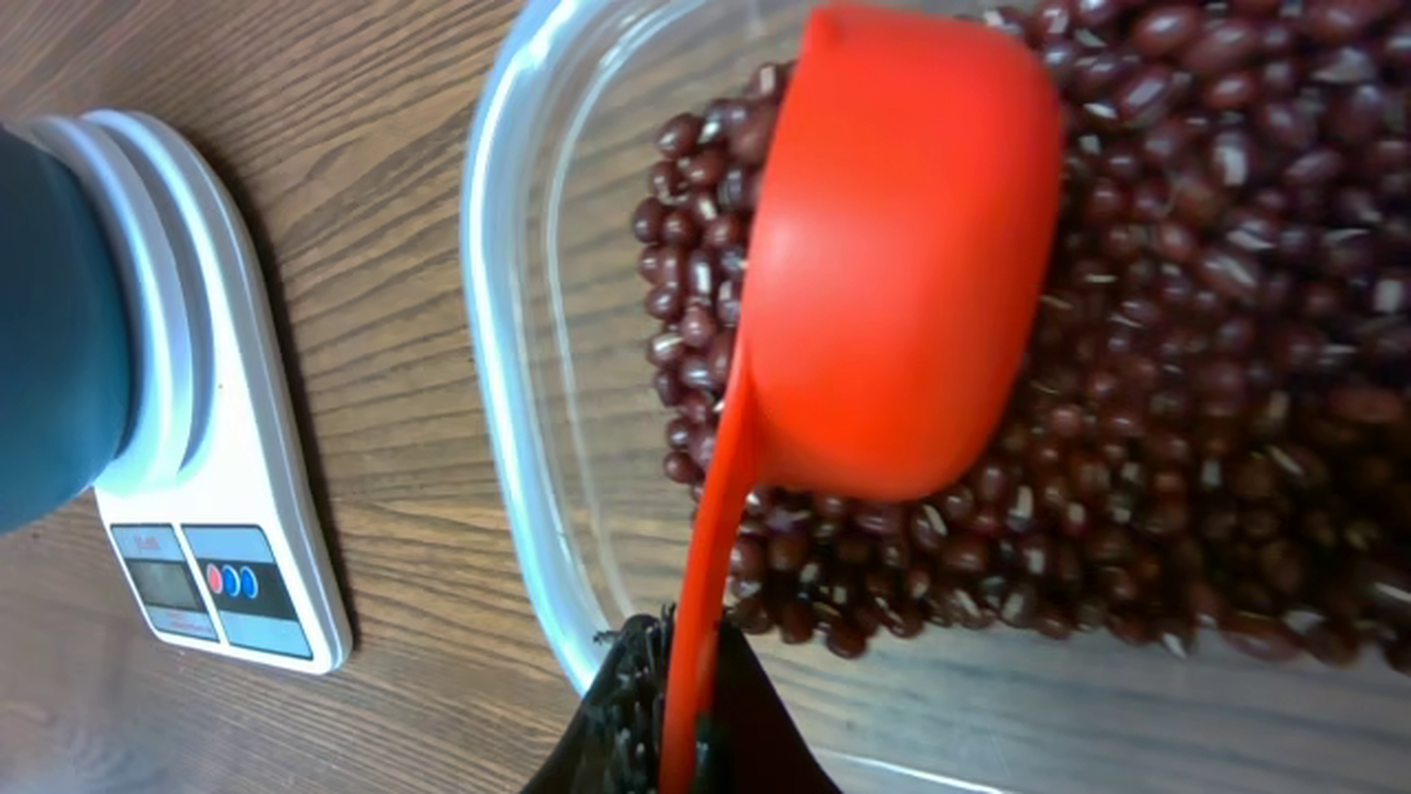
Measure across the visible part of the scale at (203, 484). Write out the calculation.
True span ≈ 21.3 cm
Edges: (109, 111), (247, 659)
Apparent span = √((247 - 109)² + (659 - 111)²) = 565 px
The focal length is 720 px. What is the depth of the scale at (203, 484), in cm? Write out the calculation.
Depth = focal length · true span / apparent span = 720 · 21.3 / 565 = 27.1 cm
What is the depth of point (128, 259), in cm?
22.9
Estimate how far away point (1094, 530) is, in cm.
10.4
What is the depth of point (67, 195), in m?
0.221
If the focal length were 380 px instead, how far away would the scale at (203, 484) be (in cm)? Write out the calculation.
Depth = focal length · true span / apparent span = 380 · 21.3 / 565 = 14.3 cm
